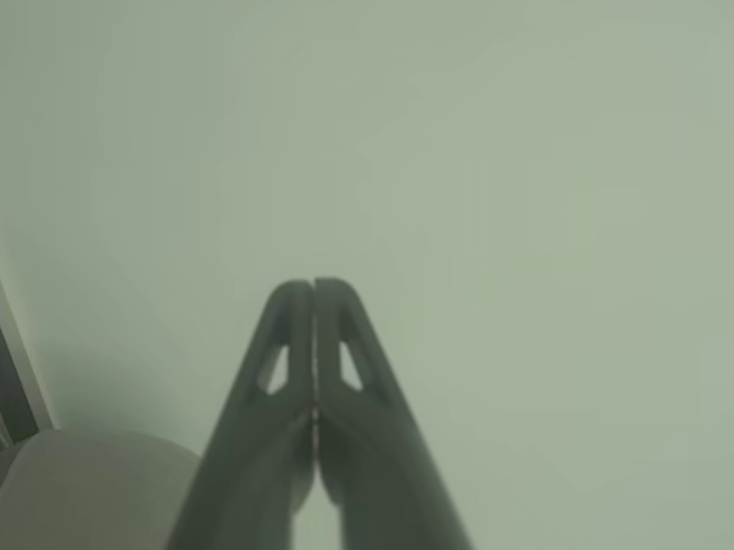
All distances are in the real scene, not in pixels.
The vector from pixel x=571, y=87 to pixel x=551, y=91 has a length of 20 millimeters.
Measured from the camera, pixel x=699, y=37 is 688 millimeters away.
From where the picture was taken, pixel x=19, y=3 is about 665 millimeters away.
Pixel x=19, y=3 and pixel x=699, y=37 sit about 685 millimeters from each other.
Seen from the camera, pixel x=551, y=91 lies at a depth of 717 millimeters.
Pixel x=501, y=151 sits 751 millimeters from the camera.
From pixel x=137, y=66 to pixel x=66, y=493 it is 474 millimeters.
